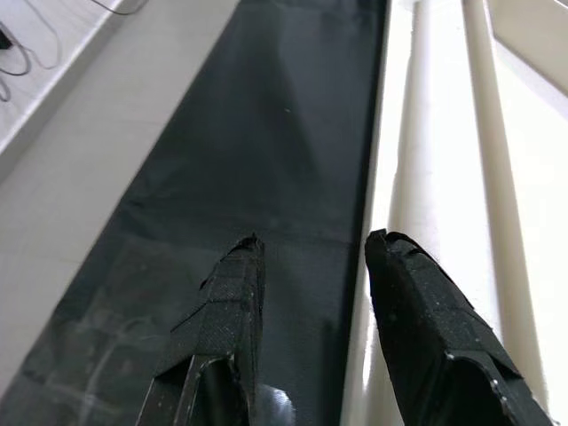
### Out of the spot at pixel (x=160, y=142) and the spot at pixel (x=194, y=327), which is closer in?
The spot at pixel (x=194, y=327)

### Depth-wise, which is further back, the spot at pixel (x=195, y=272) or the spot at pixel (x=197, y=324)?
The spot at pixel (x=195, y=272)

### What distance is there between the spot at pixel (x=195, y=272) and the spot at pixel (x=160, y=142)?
Roughly 9.8 centimeters

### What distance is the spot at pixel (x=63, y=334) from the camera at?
Roughly 16.8 centimeters

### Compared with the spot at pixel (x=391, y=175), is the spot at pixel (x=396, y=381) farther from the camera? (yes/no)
No

